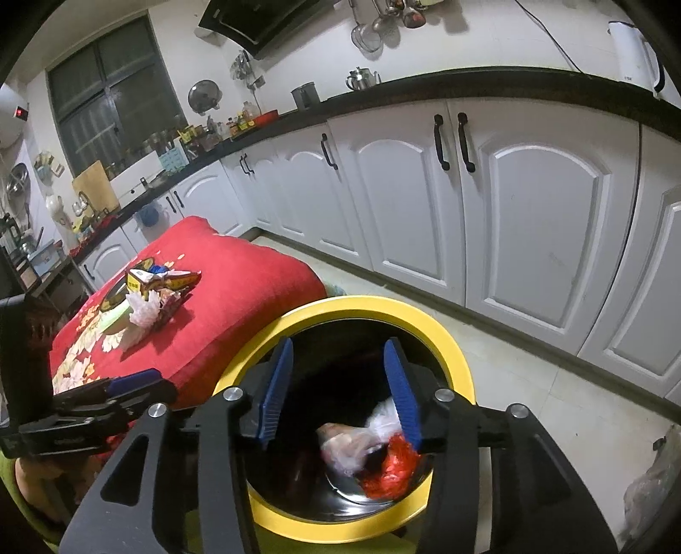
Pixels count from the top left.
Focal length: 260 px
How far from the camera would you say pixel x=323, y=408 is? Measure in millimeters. Its depth is about 382mm.
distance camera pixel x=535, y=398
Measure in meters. Estimated at 0.491m.
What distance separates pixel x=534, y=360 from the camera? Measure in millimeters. Estimated at 570mm.
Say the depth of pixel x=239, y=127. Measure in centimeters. The camera is 181.6cm from pixel x=239, y=127.
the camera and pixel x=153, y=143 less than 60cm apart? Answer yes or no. No
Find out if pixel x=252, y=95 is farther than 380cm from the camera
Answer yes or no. No
